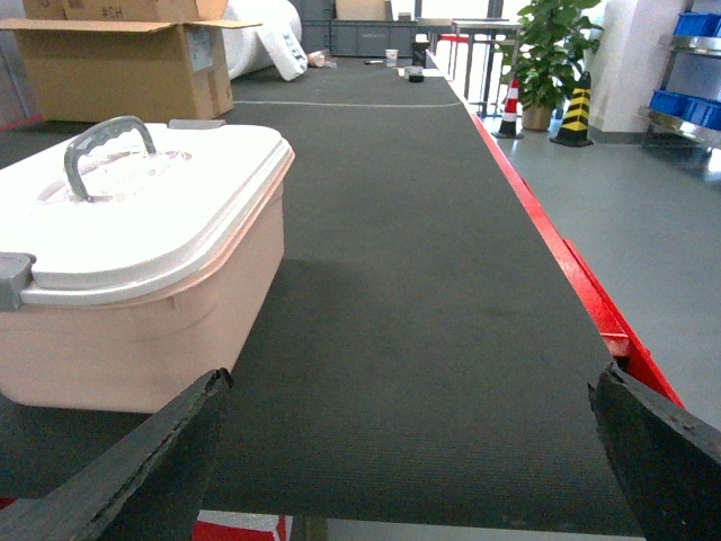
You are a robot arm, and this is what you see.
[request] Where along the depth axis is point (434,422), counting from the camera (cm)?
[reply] 37.0 cm
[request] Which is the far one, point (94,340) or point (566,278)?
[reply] point (566,278)
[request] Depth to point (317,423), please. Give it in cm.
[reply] 36.9 cm
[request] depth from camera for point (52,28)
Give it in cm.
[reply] 105.8 cm
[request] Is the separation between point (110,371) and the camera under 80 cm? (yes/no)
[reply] yes
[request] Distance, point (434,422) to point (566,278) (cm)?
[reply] 29.7 cm
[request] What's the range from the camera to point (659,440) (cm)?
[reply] 7.8 cm
